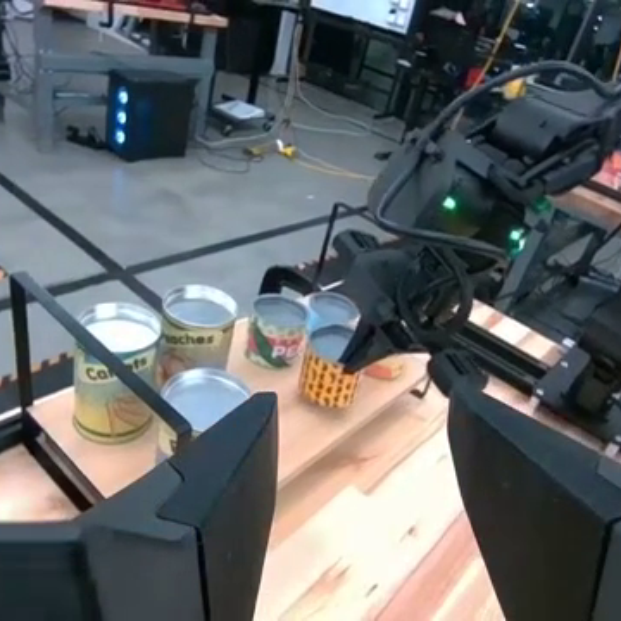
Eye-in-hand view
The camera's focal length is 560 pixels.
Along the tool's pointing axis, how far past the tip is the can at column 123, row 325?
=> 33.1 cm.
Relative to the gripper, is the can at column 123, row 325 on the left?
=> Yes.
